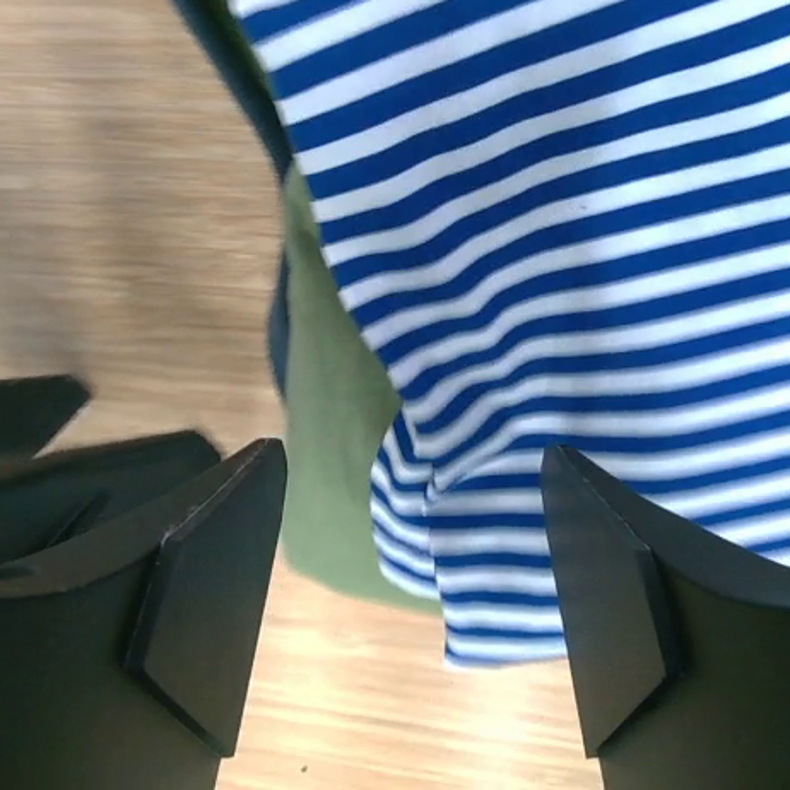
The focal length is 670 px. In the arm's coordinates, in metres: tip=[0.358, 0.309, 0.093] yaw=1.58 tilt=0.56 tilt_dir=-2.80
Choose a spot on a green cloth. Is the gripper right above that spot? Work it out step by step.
Green cloth: pixel (341, 397)
Spot straight below the gripper: (415, 445)
Error right in the picture: about -0.028 m
Error up in the picture: about -0.002 m
Picture right, in the arm's axes = (cos(yaw), sin(yaw)) = (cos(1.58), sin(1.58)) = (-0.009, 1.000)
Picture up, in the arm's axes = (-sin(yaw), cos(yaw)) = (-1.000, -0.009)
Move = error right * picture right + error up * picture up = -0.028 * (-0.009, 1.000) + (-0.002) * (-1.000, -0.009) = (0.002, -0.028) m
Goal = tip + move = (0.358, 0.309) + (0.002, -0.028) = (0.360, 0.281) m
Distance to move = sqrt(0.002^2 + (-0.028)^2) = 0.028 m
Lined up (within 0.02 m)? 0.028 >= 0.02, so no
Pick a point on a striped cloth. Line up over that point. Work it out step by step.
Striped cloth: pixel (642, 212)
Spot straight below the gripper: (415, 445)
Error right in the picture: about 0.045 m
Error up in the picture: about 0.054 m
Picture right, in the arm's axes = (cos(yaw), sin(yaw)) = (cos(1.58), sin(1.58)) = (-0.009, 1.000)
Picture up, in the arm's axes = (-sin(yaw), cos(yaw)) = (-1.000, -0.009)
Move = error right * picture right + error up * picture up = 0.045 * (-0.009, 1.000) + 0.054 * (-1.000, -0.009) = (-0.054, 0.045) m
Goal = tip + move = (0.358, 0.309) + (-0.054, 0.045) = (0.304, 0.354) m
Distance to move = sqrt((-0.054)^2 + 0.045^2) = 0.070 m
Lined up before moving (within 0.02 m)? 0.070 >= 0.02, so no
